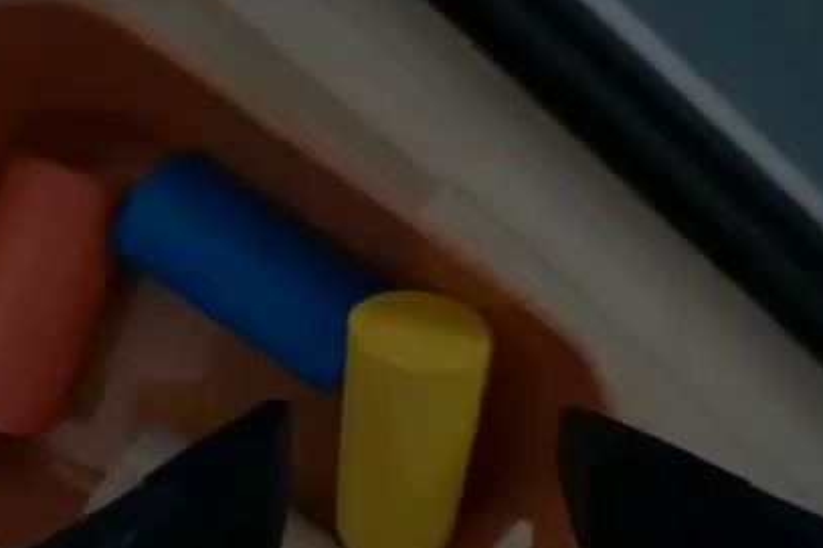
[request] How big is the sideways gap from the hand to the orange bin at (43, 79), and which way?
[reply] Left 7.9 centimeters.
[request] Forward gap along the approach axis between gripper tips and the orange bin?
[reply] 4.9 centimeters.
